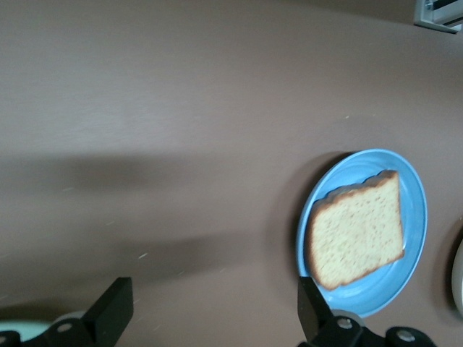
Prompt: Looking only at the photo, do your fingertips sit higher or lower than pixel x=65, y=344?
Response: higher

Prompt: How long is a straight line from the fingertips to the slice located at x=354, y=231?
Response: approx. 21.4cm

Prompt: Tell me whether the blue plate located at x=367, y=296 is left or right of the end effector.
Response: right

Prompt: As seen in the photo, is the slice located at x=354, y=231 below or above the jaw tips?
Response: above

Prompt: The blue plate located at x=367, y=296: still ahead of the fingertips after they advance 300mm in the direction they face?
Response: no

